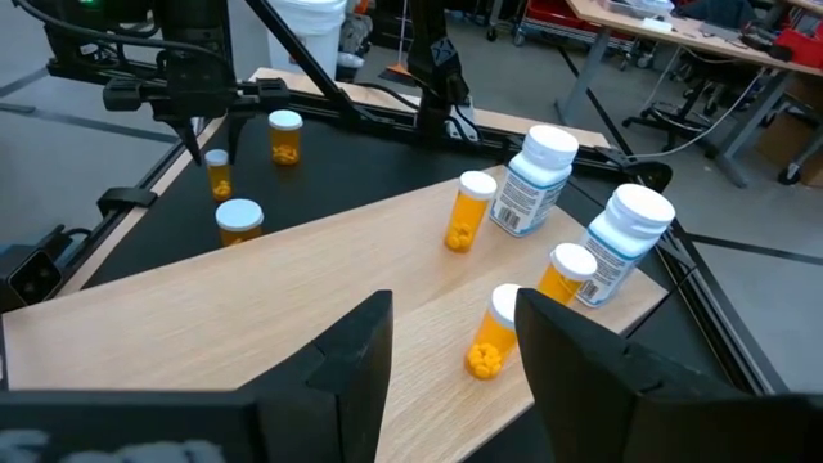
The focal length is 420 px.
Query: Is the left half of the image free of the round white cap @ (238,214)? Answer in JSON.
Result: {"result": "no"}
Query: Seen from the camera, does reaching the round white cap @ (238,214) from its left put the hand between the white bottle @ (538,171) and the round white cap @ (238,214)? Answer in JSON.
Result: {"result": "no"}
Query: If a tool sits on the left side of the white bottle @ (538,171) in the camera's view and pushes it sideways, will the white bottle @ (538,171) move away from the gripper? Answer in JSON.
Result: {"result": "yes"}
